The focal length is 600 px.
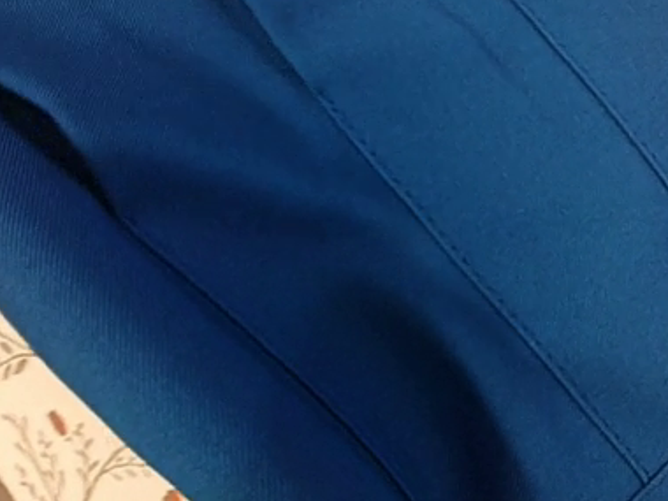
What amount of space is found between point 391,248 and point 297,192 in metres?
0.022

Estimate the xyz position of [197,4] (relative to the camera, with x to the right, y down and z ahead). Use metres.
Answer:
(-0.032, -0.055, 0.126)

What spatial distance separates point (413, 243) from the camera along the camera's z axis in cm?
12.1

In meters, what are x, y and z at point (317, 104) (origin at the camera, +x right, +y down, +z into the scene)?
(-0.004, -0.031, 0.125)

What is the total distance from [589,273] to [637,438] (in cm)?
3.7

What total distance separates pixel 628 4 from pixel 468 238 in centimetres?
6.4

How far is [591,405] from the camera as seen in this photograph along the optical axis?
4.42 inches

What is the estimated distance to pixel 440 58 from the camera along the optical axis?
0.121m

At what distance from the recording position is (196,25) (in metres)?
0.125

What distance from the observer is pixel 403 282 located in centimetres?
11.9

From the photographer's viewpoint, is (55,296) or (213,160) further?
(213,160)

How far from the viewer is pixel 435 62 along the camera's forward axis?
4.79 inches

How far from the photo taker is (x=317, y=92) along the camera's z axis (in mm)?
125

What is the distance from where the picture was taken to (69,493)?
0.162 metres

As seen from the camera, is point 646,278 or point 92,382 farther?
point 646,278

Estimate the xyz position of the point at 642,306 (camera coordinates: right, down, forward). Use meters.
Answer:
(0.063, 0.011, 0.111)

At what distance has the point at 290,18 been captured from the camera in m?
0.126

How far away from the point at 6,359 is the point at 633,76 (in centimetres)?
19.0

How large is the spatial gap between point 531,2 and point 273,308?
0.084 metres

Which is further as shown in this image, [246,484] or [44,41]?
[44,41]
